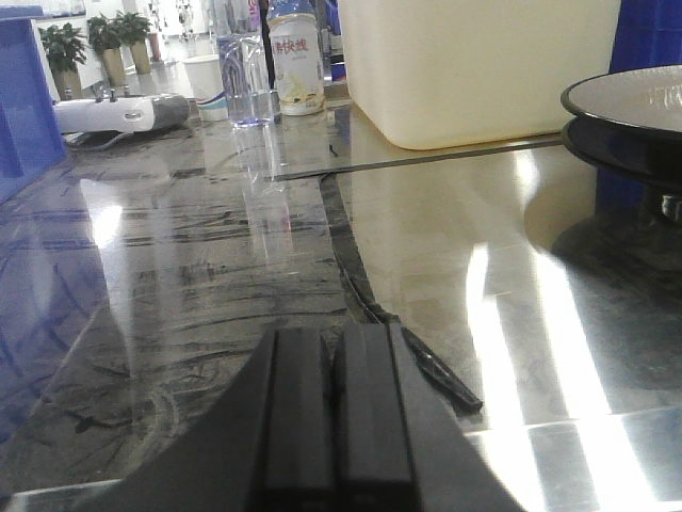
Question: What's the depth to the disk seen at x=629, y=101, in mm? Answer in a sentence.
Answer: In camera coordinates, the disk seen at x=629, y=101 has a depth of 386 mm.

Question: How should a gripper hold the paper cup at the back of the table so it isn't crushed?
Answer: Gently, around its sides

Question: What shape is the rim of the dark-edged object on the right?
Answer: Round

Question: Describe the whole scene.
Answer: A glossy, dark, streaked tabletop reflects bright lights, with dark gripper fingers at the bottom of the view. Towards the back are a paper cup, bottles, a white device and a large cream-coloured container, with blue objects at the sides and a round, dark-rimmed object on the right. Potted plants stand in the background on the left.

